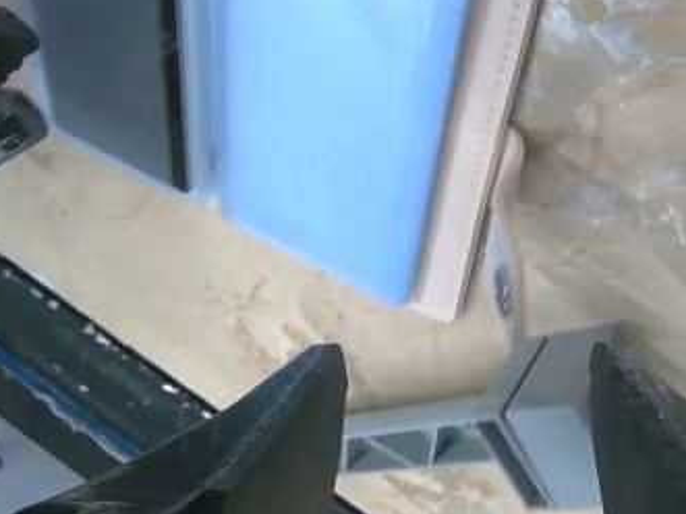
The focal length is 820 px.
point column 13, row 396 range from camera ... 16 inches.
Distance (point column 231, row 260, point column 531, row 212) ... 4 inches.
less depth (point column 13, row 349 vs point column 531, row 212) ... Point column 531, row 212.
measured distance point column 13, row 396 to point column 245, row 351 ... 6 inches.
